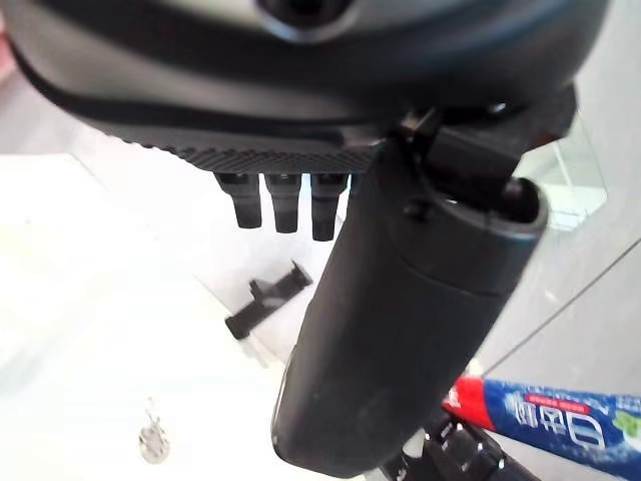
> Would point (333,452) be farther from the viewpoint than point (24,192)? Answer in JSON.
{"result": false}
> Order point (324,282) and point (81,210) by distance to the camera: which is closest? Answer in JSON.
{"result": "point (324,282)"}
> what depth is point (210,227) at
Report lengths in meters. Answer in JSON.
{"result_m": 0.553}
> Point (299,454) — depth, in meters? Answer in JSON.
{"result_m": 0.097}
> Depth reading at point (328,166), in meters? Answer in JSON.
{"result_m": 0.078}
